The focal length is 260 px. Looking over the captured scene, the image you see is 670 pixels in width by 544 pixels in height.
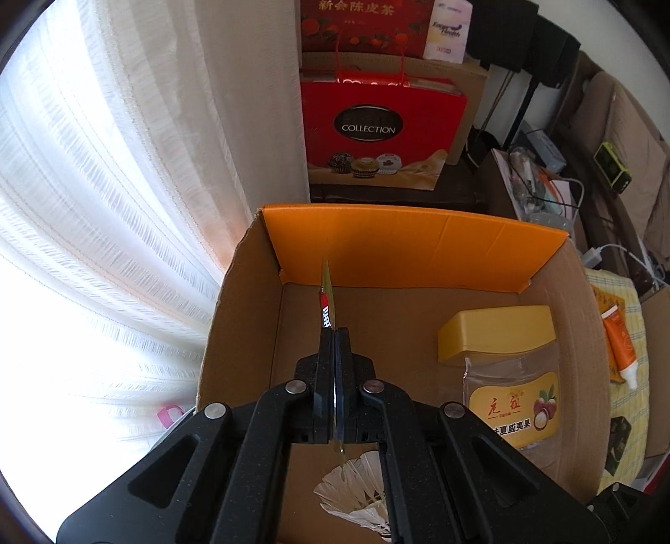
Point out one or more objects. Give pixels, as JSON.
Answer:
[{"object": "bright curtained window", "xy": [105, 209]}]

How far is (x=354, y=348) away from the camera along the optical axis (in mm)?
199

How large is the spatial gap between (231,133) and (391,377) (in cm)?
27.0

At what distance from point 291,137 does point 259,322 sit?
0.226 m

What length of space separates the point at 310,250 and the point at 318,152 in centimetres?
32.8

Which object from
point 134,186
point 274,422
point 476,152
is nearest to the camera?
point 274,422

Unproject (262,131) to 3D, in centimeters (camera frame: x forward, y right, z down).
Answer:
(25.1, -7.8, -15.4)

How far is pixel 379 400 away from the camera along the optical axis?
0.071m

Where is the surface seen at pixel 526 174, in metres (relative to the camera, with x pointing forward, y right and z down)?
(0.475, 0.483, -0.237)

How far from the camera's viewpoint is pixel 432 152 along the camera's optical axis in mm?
430

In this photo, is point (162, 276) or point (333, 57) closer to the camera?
point (162, 276)

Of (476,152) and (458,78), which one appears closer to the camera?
(458,78)

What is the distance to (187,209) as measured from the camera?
123 millimetres

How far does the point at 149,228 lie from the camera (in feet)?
0.525

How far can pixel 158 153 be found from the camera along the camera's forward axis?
88mm

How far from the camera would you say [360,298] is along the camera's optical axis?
0.718 feet

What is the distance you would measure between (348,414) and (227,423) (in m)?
0.036

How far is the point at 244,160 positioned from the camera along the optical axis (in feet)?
0.873
